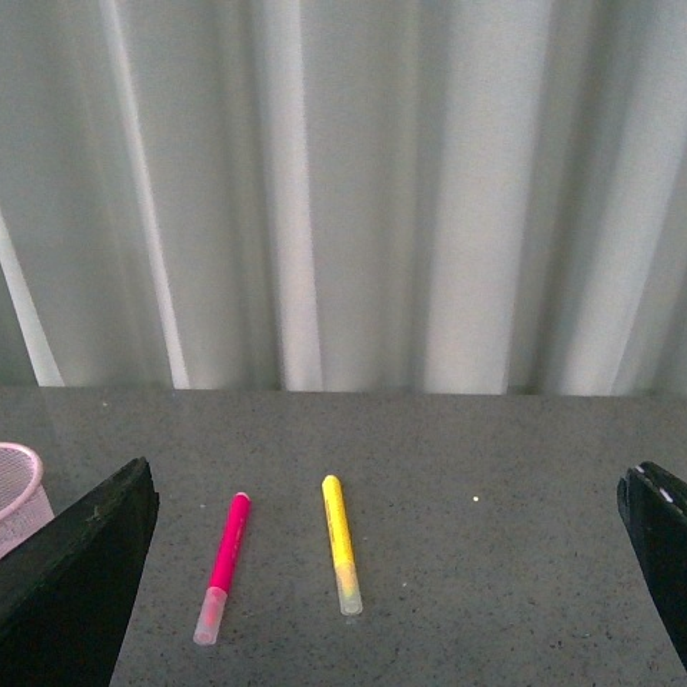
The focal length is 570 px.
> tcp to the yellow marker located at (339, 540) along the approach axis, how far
9.3 in in the pointing direction.
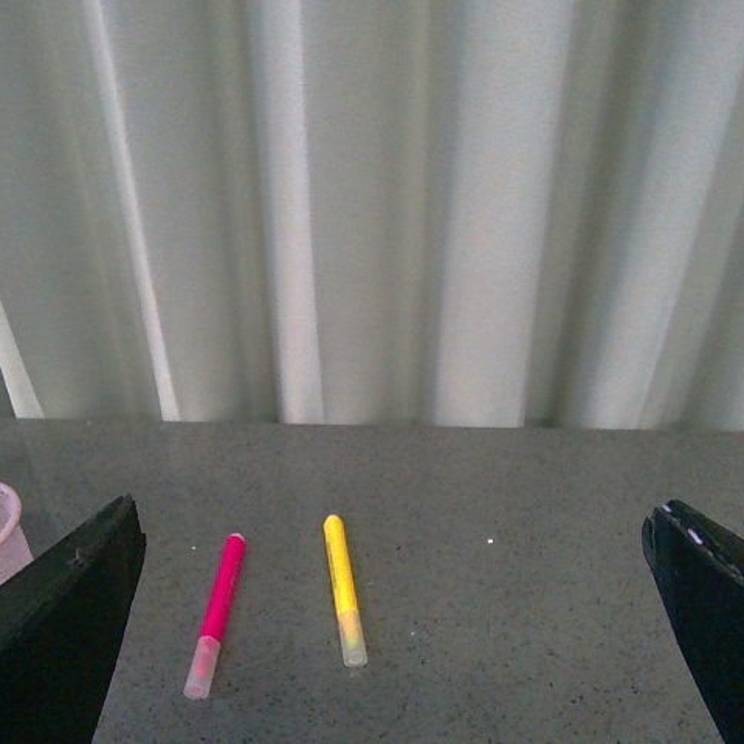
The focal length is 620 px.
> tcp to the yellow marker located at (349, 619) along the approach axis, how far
8.2 in in the pointing direction.
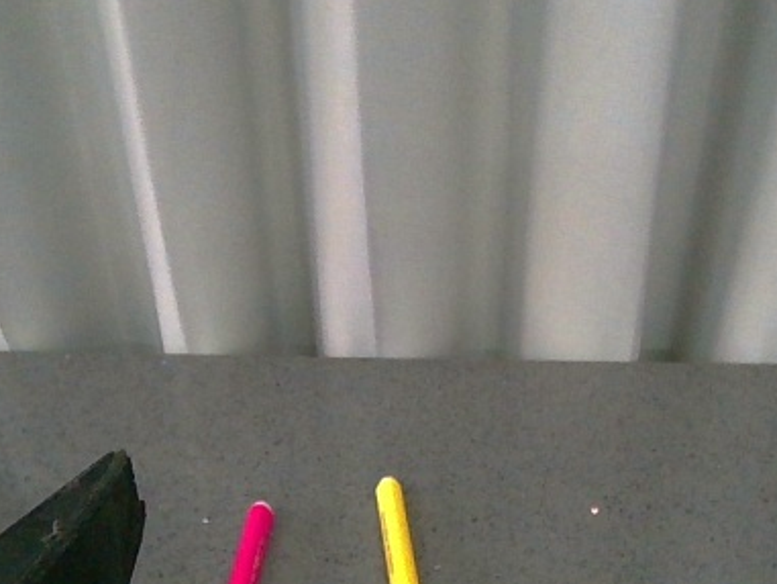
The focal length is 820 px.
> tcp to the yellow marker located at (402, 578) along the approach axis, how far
9.0 in in the pointing direction.
